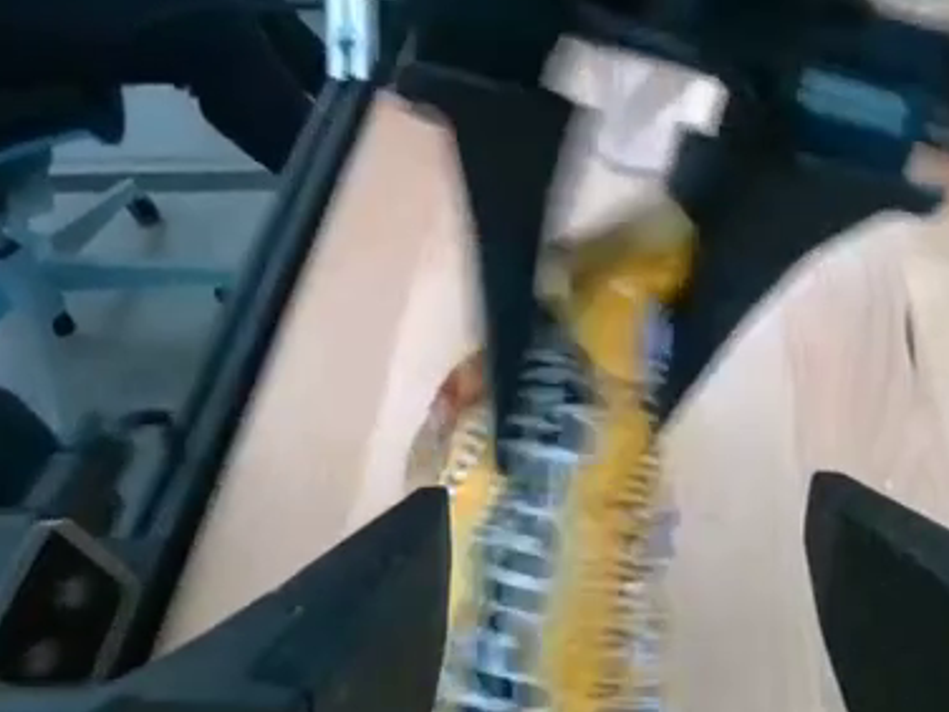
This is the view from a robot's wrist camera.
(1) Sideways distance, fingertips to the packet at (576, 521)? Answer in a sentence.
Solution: In the left-right direction, the packet at (576, 521) is displaced from the claw by 0.4 centimeters to the left.
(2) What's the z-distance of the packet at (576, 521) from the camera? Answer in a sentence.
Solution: Along the camera's viewing axis, the packet at (576, 521) is 13.2 centimeters out.
